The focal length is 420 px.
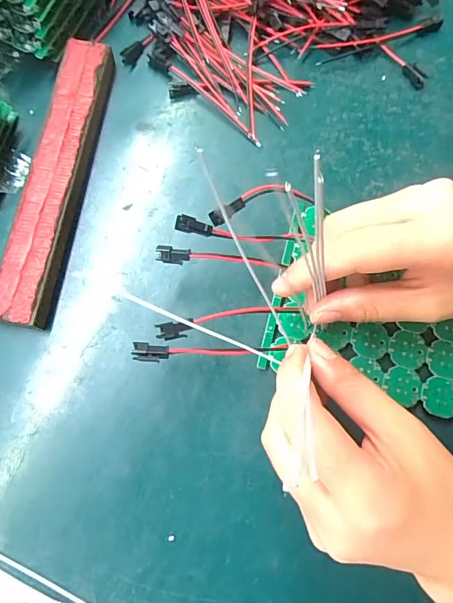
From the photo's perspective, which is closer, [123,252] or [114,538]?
[114,538]

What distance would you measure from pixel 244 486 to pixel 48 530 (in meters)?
0.11

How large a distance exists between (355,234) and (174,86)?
0.18m

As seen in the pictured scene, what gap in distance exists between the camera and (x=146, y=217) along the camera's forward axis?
27.4cm

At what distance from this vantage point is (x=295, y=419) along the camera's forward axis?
179 millimetres

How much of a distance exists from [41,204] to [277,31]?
208 mm

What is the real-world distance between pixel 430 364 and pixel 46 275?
0.23 meters

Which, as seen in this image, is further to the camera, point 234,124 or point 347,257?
point 234,124

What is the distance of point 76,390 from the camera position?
0.24 metres

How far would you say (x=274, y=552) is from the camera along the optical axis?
23.1 centimetres

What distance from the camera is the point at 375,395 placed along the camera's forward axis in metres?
0.20

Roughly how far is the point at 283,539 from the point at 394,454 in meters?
0.09

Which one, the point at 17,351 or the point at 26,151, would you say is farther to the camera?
the point at 26,151

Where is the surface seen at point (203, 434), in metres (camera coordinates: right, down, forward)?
(-0.014, 0.076, 0.243)

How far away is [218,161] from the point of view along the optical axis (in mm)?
286

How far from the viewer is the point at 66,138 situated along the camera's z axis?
0.27 metres

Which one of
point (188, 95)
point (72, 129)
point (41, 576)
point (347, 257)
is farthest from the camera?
point (188, 95)

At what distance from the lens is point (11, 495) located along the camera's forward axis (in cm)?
23.1

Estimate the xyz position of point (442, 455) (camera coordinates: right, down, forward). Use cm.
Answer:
(9.7, 6.9, 19.2)

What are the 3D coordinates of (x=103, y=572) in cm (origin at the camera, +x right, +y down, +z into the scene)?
(-6.5, 14.3, 22.4)

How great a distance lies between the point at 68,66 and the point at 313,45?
0.17 m

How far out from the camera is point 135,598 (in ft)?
0.73

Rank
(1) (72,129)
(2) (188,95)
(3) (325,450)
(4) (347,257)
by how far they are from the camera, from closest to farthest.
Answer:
(3) (325,450) → (4) (347,257) → (1) (72,129) → (2) (188,95)
